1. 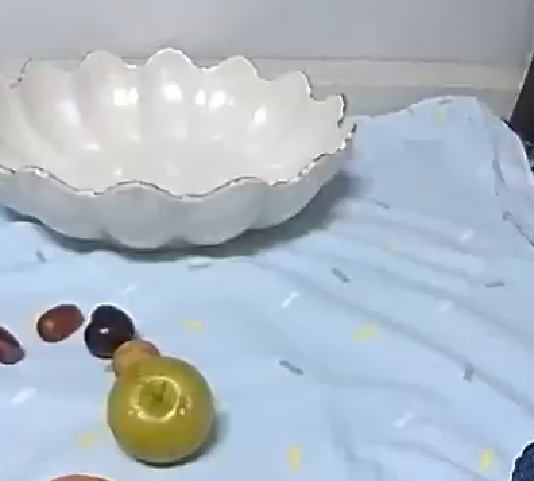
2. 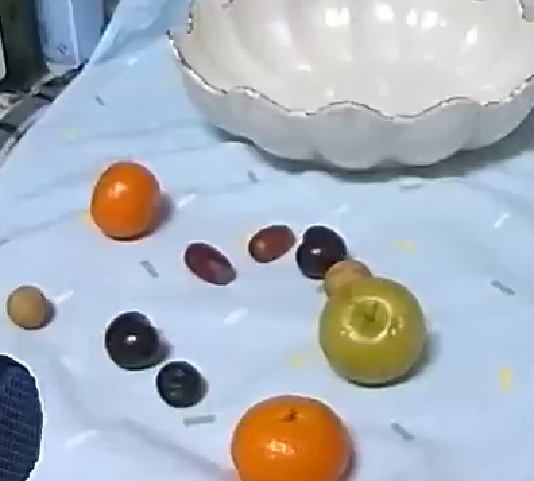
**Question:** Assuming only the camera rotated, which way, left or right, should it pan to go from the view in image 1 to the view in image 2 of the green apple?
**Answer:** left

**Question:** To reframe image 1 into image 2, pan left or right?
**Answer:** left

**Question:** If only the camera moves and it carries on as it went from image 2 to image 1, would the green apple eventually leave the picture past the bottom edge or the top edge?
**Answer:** the bottom edge

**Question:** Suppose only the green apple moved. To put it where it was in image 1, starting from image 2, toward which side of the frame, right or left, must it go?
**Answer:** left

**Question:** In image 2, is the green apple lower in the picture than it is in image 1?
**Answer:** no

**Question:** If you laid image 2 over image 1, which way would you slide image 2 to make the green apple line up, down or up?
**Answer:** down

